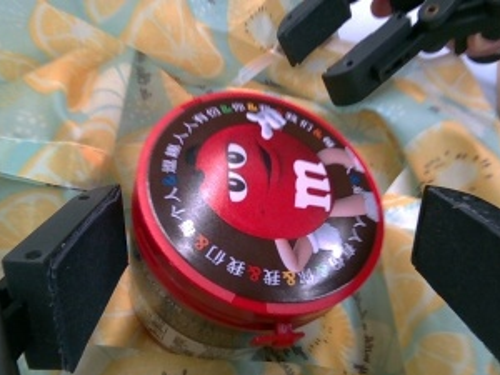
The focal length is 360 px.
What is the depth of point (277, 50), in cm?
18.2
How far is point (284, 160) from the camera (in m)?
0.093
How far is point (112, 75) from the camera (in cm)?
13.1
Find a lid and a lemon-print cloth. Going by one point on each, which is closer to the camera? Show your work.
Lid: pixel (259, 224), depth ≈ 8.2 cm
Lemon-print cloth: pixel (34, 85), depth ≈ 12.1 cm
Depths: 8.2 < 12.1
Closer to the camera: lid
